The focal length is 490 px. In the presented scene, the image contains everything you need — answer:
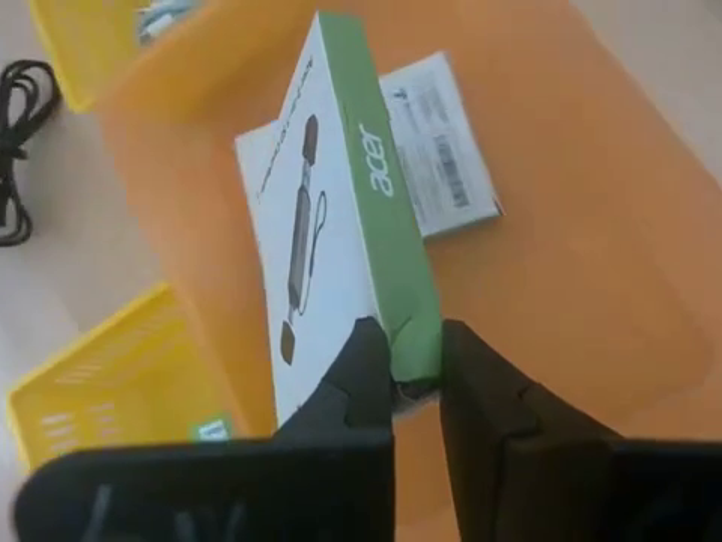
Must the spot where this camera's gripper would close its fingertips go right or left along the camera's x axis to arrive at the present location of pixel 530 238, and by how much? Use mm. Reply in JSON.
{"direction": "right", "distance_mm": 66}

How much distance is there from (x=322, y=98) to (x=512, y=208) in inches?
4.80

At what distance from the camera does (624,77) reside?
0.717ft

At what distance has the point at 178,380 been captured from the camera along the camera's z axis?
10.62 inches

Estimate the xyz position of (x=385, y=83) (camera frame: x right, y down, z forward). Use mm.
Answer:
(12, -92, 240)

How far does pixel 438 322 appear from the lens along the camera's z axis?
0.101 meters

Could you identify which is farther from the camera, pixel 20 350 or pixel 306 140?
pixel 20 350

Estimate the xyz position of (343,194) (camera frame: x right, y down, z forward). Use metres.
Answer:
(-0.004, -0.019, 0.121)

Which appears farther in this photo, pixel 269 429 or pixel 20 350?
pixel 20 350

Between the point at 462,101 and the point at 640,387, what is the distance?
15.0 cm

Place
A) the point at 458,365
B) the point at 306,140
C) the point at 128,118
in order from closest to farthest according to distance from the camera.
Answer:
the point at 458,365, the point at 306,140, the point at 128,118

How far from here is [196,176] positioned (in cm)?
26.7

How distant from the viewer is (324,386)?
72 mm

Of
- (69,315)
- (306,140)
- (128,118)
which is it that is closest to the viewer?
(306,140)

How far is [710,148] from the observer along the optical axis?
20.5 centimetres

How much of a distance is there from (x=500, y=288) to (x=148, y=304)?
16.1cm

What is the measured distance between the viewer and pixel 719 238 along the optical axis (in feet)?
0.658

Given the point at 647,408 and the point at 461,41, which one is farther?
the point at 461,41

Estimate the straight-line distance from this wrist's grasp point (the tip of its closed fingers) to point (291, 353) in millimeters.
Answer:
58

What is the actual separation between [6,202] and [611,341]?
0.352 meters

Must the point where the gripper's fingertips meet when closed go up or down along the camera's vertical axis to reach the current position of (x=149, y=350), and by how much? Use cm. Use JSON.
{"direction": "down", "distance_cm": 2.2}

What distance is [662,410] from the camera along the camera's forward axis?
0.652 feet

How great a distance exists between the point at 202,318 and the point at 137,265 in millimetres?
107

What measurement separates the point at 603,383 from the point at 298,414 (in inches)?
7.28

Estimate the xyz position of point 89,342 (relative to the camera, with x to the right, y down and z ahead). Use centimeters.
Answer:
(-12.6, 3.3, 22.7)

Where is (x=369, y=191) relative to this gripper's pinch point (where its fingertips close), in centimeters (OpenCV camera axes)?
(-1.0, -3.7, 0.8)

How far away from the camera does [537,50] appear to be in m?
0.230
